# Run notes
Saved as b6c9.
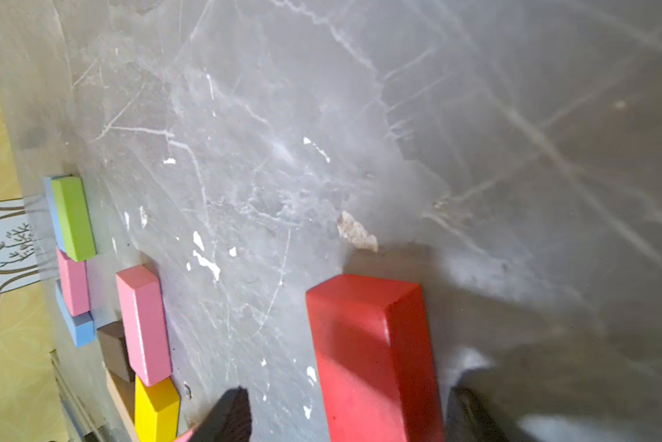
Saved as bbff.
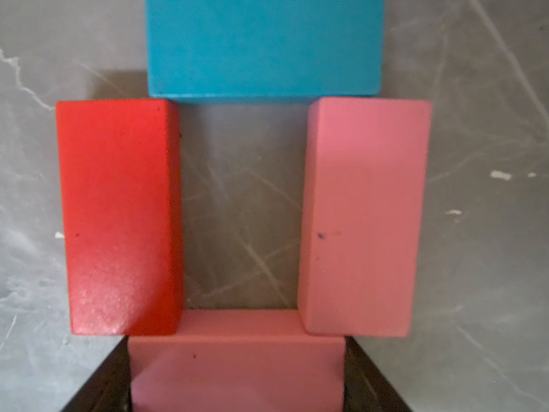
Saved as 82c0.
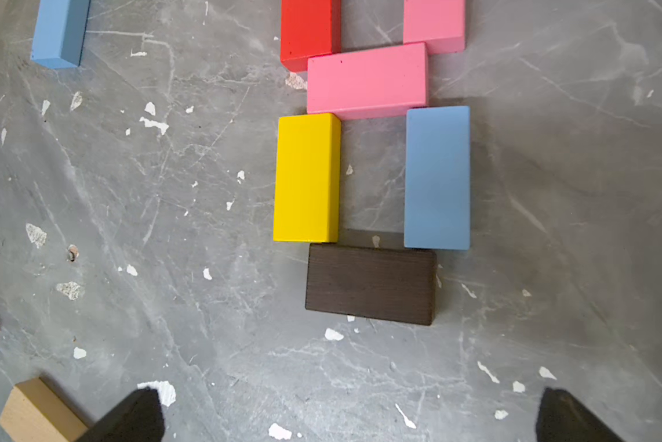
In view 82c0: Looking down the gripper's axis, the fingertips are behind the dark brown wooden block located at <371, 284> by 8 cm.
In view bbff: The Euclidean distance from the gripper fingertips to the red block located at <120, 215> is 5 cm.
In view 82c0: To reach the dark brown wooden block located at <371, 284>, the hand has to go right.
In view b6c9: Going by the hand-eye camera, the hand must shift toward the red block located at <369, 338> up.
